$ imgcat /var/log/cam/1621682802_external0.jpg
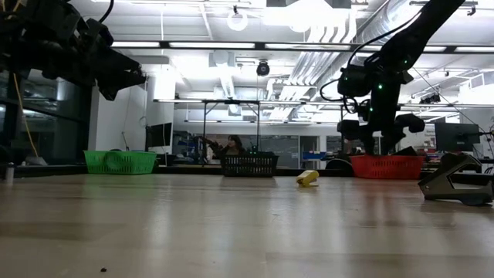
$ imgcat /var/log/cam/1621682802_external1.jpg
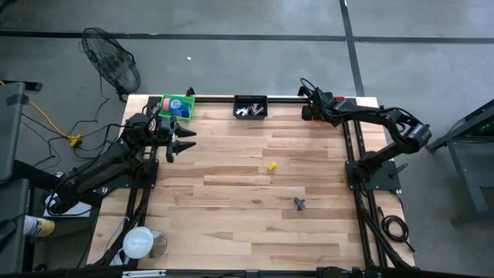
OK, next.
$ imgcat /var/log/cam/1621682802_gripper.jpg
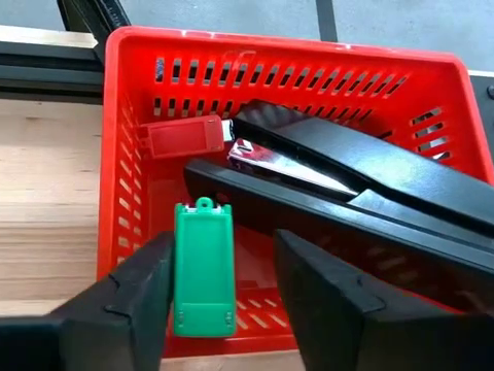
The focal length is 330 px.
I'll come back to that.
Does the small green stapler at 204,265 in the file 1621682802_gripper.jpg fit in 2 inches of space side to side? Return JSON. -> {"answer": true}
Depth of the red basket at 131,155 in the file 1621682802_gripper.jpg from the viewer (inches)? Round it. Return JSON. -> {"answer_in": 5}
